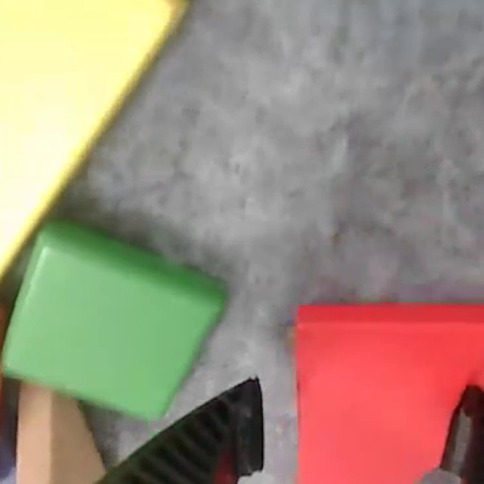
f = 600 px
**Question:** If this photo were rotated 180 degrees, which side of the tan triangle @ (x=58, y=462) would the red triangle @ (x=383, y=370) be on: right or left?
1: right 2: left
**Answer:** 2

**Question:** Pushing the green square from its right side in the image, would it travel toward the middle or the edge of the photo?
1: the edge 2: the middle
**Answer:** 1

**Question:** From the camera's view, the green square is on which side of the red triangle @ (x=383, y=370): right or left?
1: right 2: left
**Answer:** 2

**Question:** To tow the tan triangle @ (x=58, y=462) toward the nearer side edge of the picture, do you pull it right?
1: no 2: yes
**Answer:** 1

